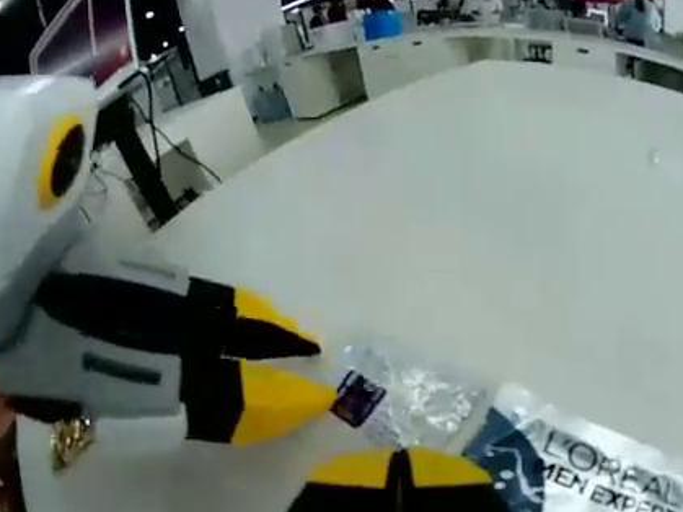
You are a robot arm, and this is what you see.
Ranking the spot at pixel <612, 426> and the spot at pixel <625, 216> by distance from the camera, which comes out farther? The spot at pixel <625, 216>
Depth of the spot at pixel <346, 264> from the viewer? About 215 millimeters
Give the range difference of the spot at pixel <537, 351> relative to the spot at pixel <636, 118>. About -188 millimeters
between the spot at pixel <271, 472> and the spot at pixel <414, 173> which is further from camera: The spot at pixel <414, 173>
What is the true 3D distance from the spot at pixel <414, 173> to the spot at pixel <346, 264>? About 123 millimeters
